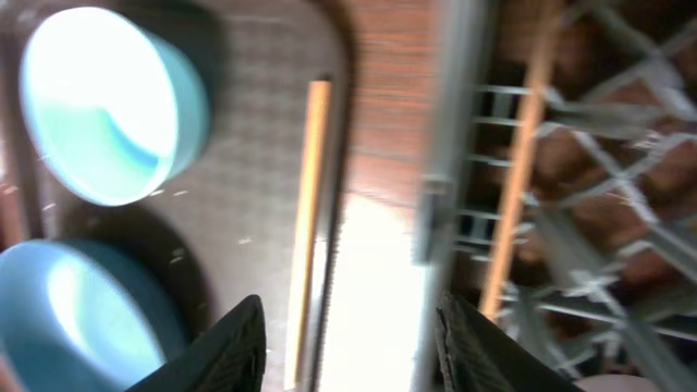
Work out how far the spot at pixel <231, 149> is from the camera's viewpoint. Tell me briefly. The spot at pixel <231, 149> sits about 0.253 m away.
Work out how far the spot at pixel <489, 113> is from the camera's viewpoint. Tell me briefly. The spot at pixel <489, 113> sits about 0.186 m away.
Work out how far the spot at pixel <305, 211> is from the camera's viewpoint. Tell me briefly. The spot at pixel <305, 211> sits about 0.243 m away.
